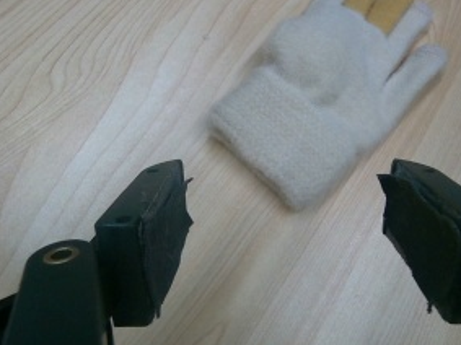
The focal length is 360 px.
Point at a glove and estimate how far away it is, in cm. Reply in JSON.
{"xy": [320, 103], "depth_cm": 20.0}
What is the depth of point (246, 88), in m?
0.194
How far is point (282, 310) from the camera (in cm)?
17.7
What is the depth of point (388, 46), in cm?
23.4
